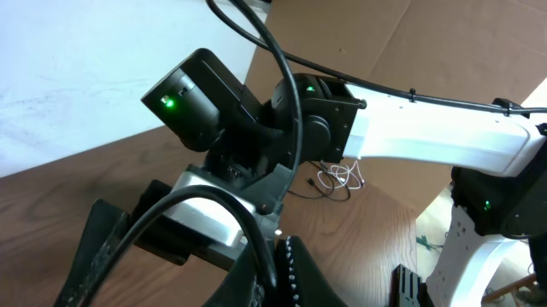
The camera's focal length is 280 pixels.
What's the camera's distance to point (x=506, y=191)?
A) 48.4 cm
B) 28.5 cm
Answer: B
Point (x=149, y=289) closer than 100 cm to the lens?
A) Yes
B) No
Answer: A
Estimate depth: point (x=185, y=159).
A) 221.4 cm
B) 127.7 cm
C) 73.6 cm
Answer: C
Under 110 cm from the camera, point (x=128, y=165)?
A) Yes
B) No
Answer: A
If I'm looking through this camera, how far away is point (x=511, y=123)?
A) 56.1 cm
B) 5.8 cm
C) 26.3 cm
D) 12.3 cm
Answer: C
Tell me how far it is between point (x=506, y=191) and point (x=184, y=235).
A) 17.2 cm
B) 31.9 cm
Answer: B
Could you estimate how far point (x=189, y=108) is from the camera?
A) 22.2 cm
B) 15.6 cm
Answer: A
